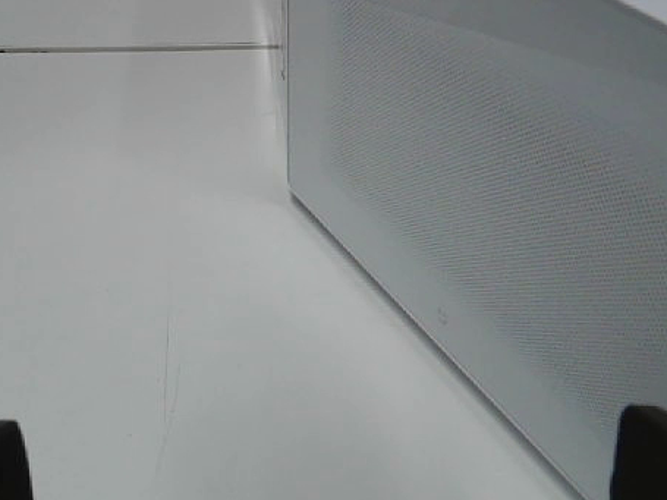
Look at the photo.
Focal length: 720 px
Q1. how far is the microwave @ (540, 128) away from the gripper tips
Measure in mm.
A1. The fingertips are 233 mm from the microwave @ (540, 128).

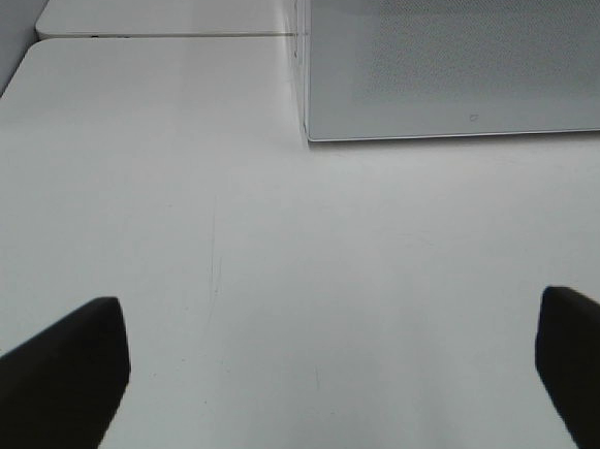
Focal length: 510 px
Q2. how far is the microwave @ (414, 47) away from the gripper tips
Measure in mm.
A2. The fingertips are 399 mm from the microwave @ (414, 47).

